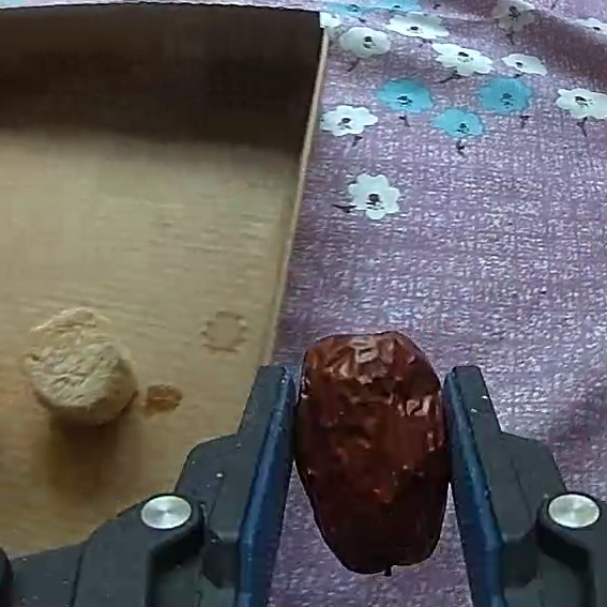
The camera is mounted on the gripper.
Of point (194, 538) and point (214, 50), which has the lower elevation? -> Point (214, 50).
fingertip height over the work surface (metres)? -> 0.05 m.
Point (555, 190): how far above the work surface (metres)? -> 0.00 m.
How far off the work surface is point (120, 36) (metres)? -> 0.03 m.
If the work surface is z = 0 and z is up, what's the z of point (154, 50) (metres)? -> 0.02 m.
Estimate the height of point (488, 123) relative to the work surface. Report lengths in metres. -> 0.00 m.
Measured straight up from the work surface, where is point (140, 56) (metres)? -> 0.02 m.
